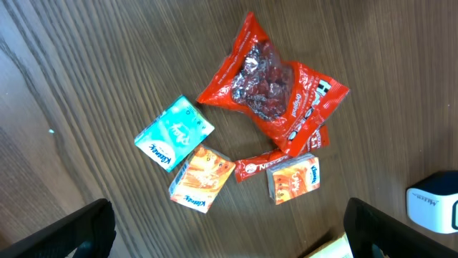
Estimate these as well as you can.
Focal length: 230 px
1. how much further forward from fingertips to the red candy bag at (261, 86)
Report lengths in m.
That'd be 0.186 metres.
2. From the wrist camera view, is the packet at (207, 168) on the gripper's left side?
Yes
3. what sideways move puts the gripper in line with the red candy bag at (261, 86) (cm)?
For the red candy bag at (261, 86): 3.6 centimetres to the right.
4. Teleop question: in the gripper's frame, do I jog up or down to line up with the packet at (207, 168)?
In the tool frame, the vertical direction toward the packet at (207, 168) is down.
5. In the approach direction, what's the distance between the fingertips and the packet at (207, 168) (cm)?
Looks like 15.7 centimetres.
